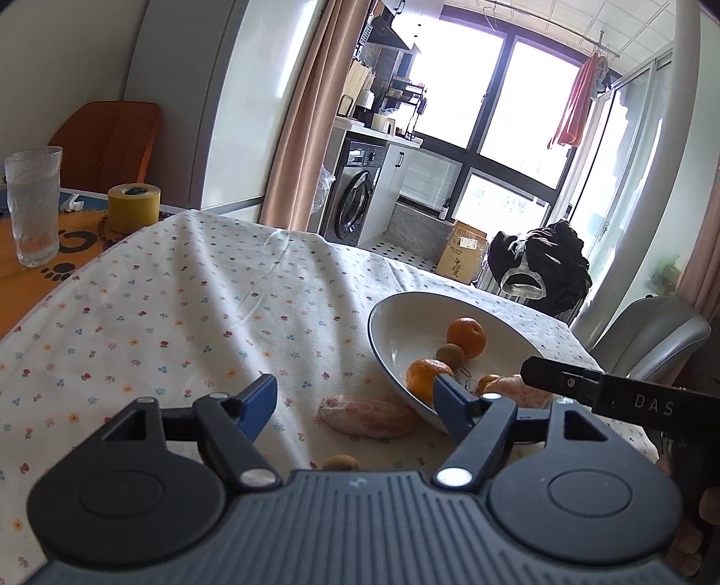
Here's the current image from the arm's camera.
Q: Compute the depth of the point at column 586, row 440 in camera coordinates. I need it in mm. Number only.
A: 69
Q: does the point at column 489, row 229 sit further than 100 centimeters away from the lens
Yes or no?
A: Yes
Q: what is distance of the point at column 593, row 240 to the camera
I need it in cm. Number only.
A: 130.7
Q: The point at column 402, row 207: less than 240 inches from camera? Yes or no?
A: Yes
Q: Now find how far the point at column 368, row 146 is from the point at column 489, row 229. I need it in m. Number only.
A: 1.459
